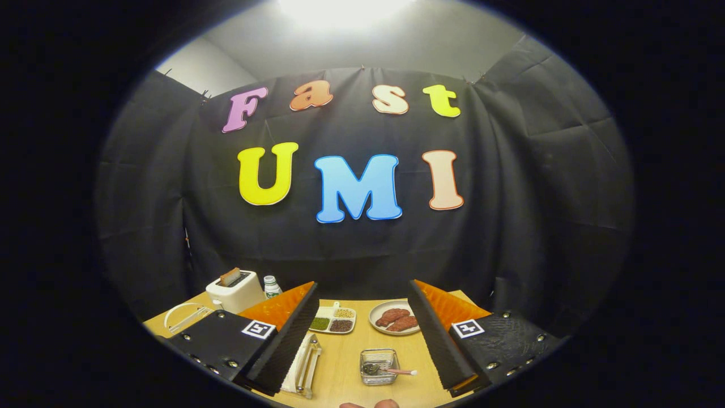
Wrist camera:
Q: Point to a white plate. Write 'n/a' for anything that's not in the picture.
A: column 332, row 322
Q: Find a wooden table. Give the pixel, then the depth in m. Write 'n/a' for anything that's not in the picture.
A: column 340, row 345, 0.374 meters
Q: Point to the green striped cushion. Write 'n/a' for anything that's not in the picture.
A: n/a
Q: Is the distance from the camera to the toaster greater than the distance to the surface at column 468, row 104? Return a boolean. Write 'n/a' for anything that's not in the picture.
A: False
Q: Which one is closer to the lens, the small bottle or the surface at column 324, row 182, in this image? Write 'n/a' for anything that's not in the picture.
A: The small bottle.
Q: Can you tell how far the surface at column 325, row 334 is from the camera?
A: 0.426 meters.
